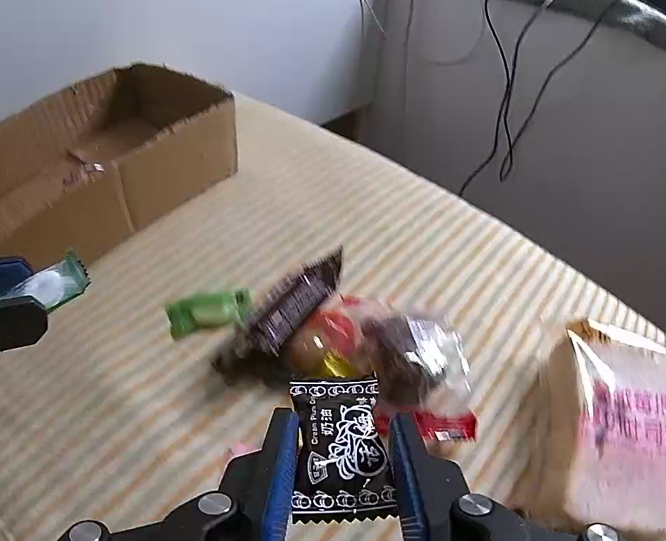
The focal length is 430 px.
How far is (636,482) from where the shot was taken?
135mm

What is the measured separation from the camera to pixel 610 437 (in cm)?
15.1

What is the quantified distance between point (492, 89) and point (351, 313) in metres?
0.48

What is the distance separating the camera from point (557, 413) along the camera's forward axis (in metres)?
0.18

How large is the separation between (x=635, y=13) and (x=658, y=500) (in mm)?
500

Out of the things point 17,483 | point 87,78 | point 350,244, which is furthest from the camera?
point 87,78

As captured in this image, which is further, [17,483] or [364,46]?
[364,46]

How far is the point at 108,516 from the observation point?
0.14 meters

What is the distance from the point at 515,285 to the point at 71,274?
0.25m

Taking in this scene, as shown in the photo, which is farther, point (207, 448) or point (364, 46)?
point (364, 46)

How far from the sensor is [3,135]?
27.2 centimetres

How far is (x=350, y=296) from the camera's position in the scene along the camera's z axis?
225mm

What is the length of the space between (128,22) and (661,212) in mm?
644

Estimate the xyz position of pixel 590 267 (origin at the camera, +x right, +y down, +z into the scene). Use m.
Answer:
(0.374, -0.013, 0.545)

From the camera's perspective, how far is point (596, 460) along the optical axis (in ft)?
0.48

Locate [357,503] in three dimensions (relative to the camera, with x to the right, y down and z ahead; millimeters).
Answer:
(6, 60, 99)

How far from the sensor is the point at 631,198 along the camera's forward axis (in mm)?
458
